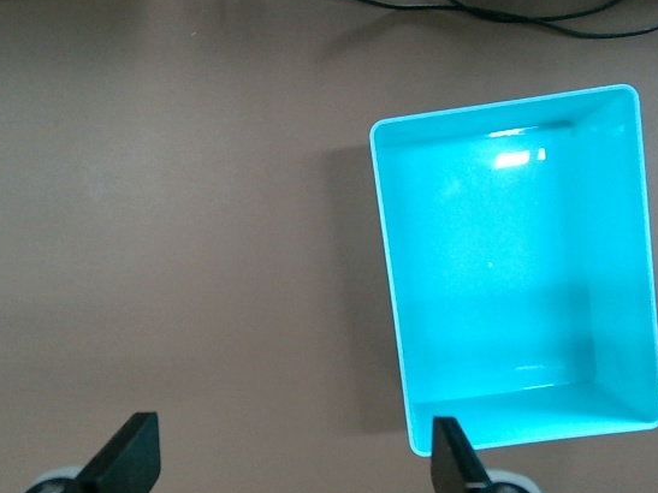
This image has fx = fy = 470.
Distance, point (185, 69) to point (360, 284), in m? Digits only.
0.314
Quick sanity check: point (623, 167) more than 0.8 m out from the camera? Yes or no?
no
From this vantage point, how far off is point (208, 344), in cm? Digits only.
54.5
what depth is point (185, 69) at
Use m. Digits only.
0.528
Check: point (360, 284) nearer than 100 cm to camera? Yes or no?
yes
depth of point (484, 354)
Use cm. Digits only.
53.4
